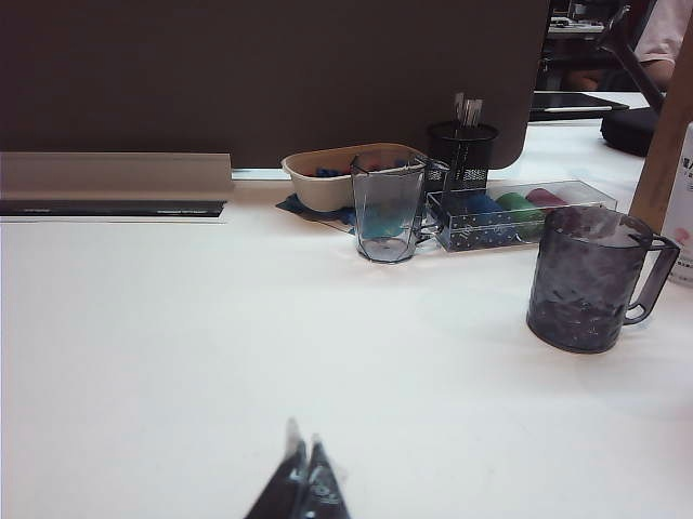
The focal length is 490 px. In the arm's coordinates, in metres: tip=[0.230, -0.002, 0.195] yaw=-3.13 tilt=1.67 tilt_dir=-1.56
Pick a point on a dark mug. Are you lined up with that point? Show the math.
Dark mug: at (590, 280)
Spot straight below the gripper: below the picture
Gap right in the picture ≈ 0.180 m
Gap up in the picture ≈ 0.259 m
Picture right, in the arm's axes = (cos(yaw), sin(yaw)) = (cos(-3.13), sin(-3.13)) = (-1.000, -0.012)
Picture up, in the arm's axes = (-sin(yaw), cos(yaw)) = (0.012, -1.000)
Move = gap right × picture right + gap up × picture up = 0.180 × (-1.000, -0.012) + 0.259 × (0.012, -1.000) = (-0.177, -0.261) m
New position = tip + move = (0.230, -0.002) + (-0.177, -0.261) = (0.053, -0.263) m
Length of the move = √((-0.177)² + (-0.261)²) = 0.315 m
Lined up (within 0.02 m)? 0.315 ≥ 0.02, so no
